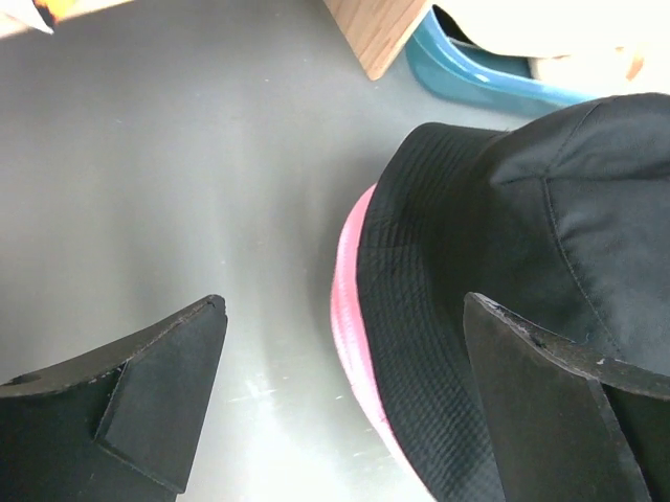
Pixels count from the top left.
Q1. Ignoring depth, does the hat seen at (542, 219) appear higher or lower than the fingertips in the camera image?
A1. higher

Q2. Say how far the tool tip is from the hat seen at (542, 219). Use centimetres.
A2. 8.6

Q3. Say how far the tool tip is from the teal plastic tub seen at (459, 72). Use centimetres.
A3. 28.8

